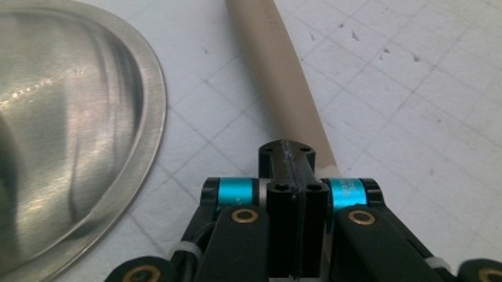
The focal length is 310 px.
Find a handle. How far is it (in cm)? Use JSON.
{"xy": [267, 47], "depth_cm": 10.8}
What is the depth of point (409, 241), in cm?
6.6
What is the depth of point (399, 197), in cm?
11.2
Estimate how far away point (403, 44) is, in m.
0.148
